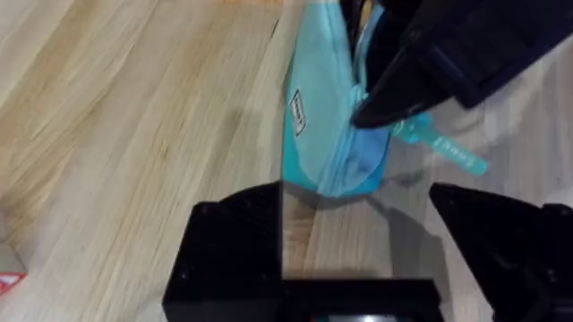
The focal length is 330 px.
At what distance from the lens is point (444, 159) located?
30.0 cm

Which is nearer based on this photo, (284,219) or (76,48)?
(284,219)

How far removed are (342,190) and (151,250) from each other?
0.16m

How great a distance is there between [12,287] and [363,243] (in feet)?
0.93

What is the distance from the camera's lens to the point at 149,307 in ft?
0.83

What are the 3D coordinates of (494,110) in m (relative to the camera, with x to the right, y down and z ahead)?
(0.207, -0.053, 0.320)

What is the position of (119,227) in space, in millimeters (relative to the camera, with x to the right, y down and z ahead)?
(-139, 53, 275)

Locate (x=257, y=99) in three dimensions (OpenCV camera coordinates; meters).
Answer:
(-0.026, -0.064, 0.322)

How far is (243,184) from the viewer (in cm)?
29.0

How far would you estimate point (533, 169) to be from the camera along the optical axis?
0.30 m

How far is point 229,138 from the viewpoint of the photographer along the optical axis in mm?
306

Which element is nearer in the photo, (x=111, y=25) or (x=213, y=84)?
(x=213, y=84)

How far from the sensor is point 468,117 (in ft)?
1.04

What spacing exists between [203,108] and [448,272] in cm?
26.0

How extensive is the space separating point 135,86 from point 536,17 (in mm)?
322

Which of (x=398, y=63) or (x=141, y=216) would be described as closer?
(x=398, y=63)

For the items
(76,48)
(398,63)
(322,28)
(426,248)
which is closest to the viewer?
(398,63)

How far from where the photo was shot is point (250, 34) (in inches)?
13.86

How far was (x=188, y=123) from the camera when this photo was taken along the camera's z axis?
31.2cm

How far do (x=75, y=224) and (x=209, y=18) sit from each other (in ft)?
0.81

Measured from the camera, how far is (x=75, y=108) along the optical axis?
0.32 m

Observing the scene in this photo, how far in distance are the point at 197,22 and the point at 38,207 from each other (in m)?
0.24

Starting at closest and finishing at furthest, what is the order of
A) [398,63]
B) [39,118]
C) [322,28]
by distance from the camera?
[398,63] → [322,28] → [39,118]
